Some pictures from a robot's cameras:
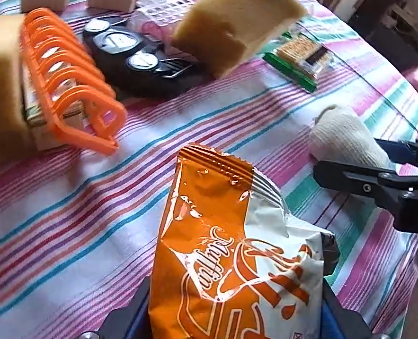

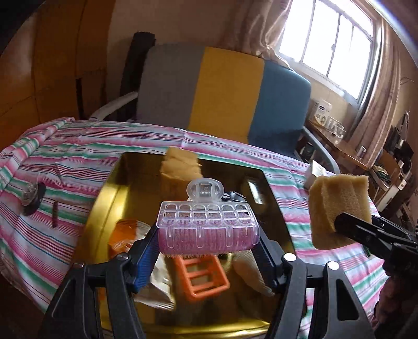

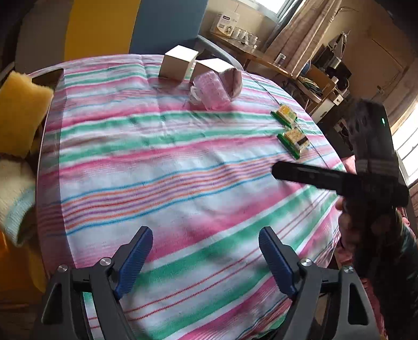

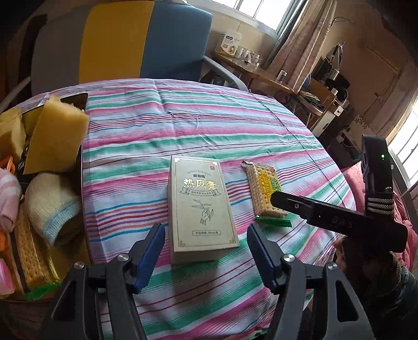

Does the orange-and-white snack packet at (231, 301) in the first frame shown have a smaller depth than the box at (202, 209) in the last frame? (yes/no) Yes
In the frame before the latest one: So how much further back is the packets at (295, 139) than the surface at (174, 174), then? About 5.1 in
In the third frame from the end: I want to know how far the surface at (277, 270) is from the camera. About 2.6 in
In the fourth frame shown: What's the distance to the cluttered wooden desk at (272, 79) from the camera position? About 34.6 in
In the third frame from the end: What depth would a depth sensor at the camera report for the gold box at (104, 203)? About 8.2 in
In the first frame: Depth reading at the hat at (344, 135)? About 6.7 in
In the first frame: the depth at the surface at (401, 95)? About 14.0 in
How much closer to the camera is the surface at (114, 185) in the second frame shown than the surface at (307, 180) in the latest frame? 2.2 in
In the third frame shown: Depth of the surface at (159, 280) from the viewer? About 4.0 in
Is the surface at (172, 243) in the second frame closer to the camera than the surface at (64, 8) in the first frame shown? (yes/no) Yes
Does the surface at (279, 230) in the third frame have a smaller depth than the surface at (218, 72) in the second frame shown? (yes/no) Yes
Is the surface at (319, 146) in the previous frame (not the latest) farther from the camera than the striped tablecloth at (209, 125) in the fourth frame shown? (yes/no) Yes
